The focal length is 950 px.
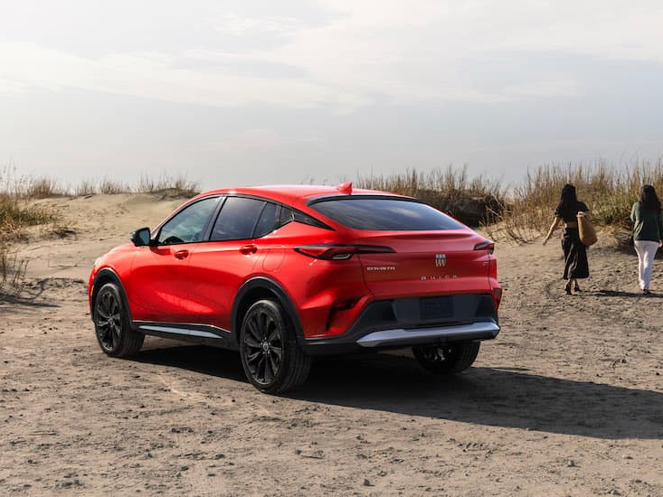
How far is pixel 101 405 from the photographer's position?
26.1 ft

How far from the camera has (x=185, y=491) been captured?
5.51 meters

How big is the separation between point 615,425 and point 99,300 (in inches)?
228

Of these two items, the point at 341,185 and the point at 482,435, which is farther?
the point at 341,185

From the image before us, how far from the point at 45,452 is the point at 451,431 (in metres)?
2.90

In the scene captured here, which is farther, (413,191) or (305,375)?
(413,191)

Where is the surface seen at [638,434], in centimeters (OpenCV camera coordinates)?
(232, 141, 716)

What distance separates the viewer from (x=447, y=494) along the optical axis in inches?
216

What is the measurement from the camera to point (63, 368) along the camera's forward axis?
9.87 m

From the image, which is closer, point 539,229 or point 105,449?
point 105,449

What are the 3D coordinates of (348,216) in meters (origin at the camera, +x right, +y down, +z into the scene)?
(0.14, -0.27, 7.89)

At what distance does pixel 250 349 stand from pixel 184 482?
8.64 feet

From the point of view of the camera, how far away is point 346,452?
644 centimetres

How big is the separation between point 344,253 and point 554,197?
18.0 meters

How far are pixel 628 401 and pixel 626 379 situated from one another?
3.84 ft

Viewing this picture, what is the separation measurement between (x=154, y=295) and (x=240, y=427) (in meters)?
2.84

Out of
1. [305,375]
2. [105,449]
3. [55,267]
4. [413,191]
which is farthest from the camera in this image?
[413,191]

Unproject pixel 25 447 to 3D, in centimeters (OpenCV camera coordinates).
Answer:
(-210, 137, 656)

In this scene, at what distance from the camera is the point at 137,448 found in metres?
6.49

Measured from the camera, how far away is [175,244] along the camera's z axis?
9363 millimetres

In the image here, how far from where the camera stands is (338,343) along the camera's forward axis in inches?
294

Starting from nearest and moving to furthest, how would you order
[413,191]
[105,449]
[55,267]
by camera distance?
[105,449] → [55,267] → [413,191]

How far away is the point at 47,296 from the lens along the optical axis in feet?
55.8
